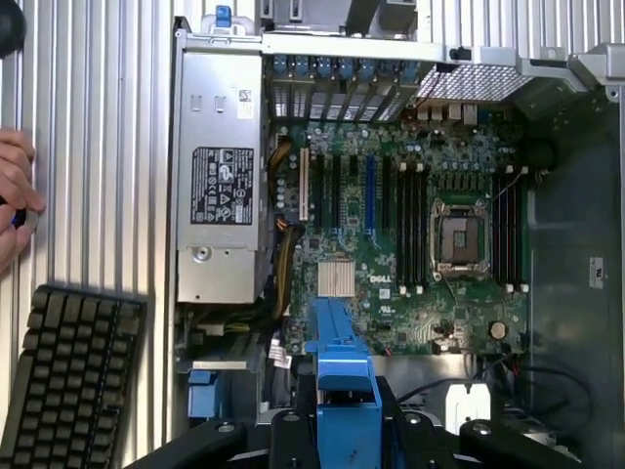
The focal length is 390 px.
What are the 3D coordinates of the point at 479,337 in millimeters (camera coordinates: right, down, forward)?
(211, 125, 483)

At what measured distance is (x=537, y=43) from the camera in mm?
519

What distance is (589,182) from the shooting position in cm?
39.1

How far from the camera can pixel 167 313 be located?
1.561ft

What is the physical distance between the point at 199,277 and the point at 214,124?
12.8 cm

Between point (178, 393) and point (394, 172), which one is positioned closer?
point (178, 393)

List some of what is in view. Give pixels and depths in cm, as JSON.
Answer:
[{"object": "keyboard", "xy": [63, 382], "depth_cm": 43.6}]

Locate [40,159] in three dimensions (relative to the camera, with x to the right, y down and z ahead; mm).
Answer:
(-339, -99, 475)

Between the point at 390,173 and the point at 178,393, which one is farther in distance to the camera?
the point at 390,173

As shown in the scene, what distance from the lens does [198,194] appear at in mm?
317

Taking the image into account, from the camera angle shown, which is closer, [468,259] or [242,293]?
[242,293]

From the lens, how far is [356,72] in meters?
0.36

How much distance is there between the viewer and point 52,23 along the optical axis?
1.584ft

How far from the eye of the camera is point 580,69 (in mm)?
351

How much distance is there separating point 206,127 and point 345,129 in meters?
0.21

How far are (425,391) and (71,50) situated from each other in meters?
0.62

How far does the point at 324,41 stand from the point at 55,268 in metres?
0.41

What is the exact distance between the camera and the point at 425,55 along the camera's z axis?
0.33m
